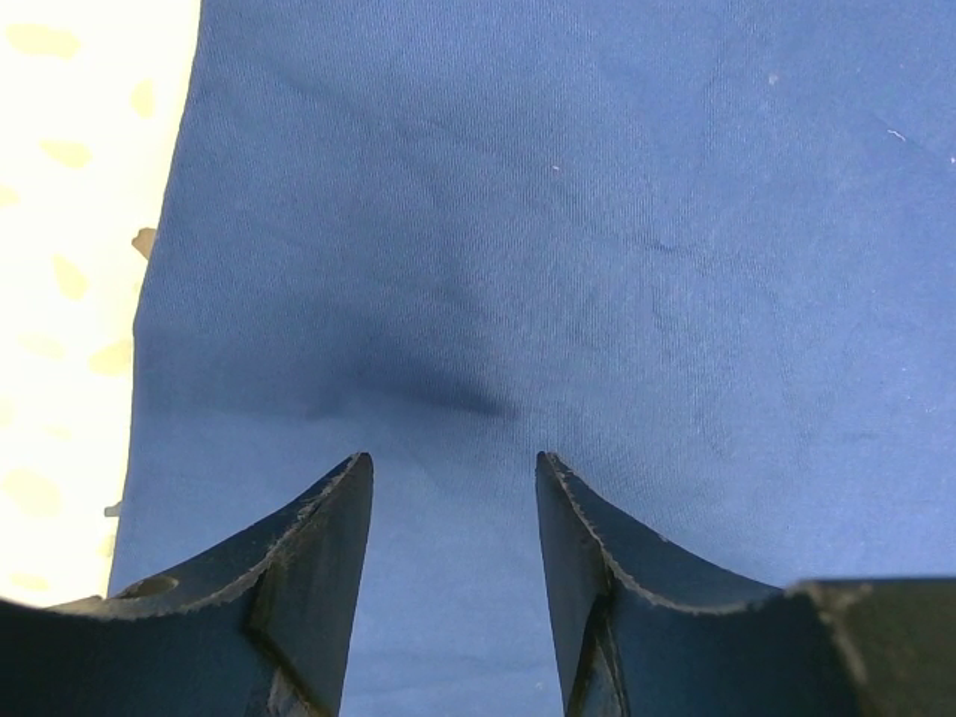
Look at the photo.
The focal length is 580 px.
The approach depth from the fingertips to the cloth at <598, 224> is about 5.7 centimeters.
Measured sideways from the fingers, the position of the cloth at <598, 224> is 4.0 centimeters right.
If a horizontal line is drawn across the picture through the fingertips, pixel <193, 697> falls below it.
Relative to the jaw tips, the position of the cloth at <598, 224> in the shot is higher.
